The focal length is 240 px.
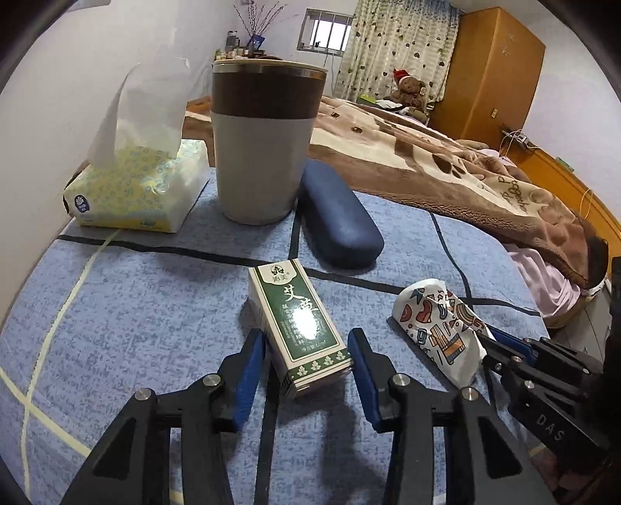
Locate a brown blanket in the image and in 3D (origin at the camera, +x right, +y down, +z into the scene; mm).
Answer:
[446,163], at (452, -356, 627)

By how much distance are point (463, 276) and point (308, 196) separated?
0.541 feet

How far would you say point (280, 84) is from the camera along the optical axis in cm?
11.4

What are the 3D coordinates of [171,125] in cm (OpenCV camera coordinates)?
(-10.8, -11.7, 14.0)

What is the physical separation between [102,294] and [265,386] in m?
0.131

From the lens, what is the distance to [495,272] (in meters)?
0.217

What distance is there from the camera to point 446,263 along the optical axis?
20.4 centimetres

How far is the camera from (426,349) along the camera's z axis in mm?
135

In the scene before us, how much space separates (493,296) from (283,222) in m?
0.220

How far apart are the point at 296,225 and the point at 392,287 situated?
0.095 m

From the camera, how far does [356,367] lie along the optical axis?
96 millimetres

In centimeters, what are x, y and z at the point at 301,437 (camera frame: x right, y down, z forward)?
(-0.3, 8.1, 9.7)

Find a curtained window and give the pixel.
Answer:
[326,33]

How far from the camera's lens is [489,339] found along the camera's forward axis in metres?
0.114

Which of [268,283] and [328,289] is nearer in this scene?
[268,283]

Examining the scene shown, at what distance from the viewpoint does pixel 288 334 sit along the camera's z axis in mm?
104

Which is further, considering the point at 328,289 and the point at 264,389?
the point at 328,289

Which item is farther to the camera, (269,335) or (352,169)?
(352,169)

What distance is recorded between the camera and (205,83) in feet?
4.607

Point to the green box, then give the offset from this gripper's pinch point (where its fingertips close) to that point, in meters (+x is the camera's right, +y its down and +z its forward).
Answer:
(300, 326), offset (-0.003, -0.010, -0.023)
